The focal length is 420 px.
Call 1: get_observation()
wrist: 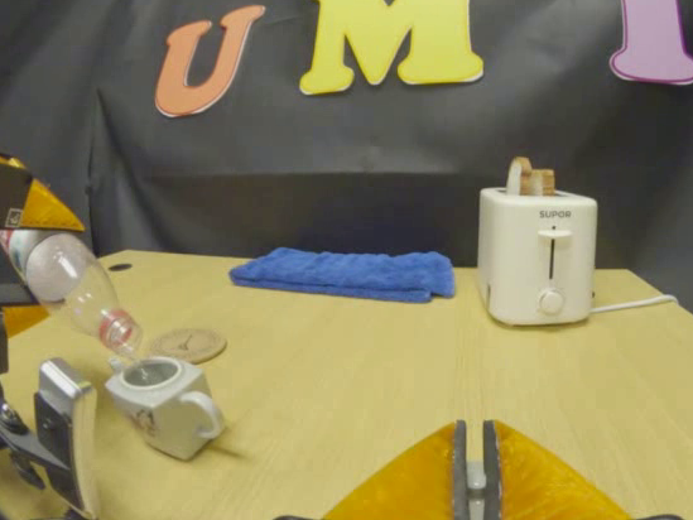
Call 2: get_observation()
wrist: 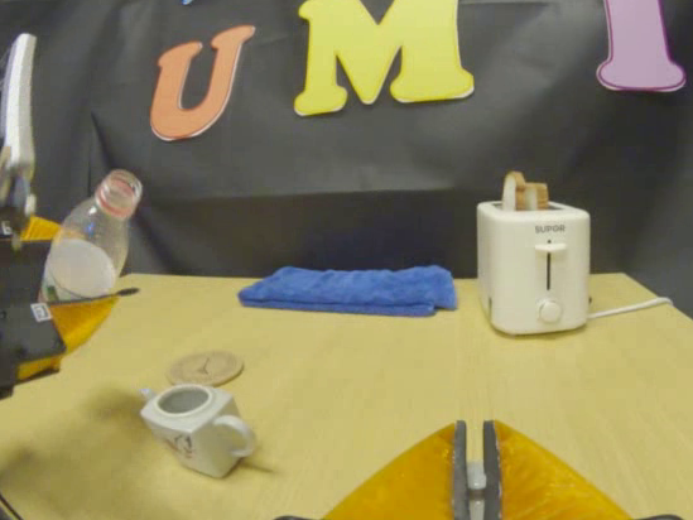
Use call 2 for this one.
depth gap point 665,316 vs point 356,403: 6.2 centimeters
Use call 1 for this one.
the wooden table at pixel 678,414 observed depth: 21.3 centimeters
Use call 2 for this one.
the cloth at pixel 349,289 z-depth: 68.9 centimeters
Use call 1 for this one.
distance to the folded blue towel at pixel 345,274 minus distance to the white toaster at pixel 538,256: 25.1 centimeters
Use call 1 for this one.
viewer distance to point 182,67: 86.5 centimeters
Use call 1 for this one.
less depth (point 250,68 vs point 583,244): point 583,244
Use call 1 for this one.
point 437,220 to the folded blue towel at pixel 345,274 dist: 19.3 centimeters
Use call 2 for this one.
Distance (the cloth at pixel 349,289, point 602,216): 46.2 centimeters
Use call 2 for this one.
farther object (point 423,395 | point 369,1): point 369,1
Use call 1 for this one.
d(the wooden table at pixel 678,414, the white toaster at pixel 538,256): 24.8 centimeters
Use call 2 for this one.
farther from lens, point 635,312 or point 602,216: point 602,216
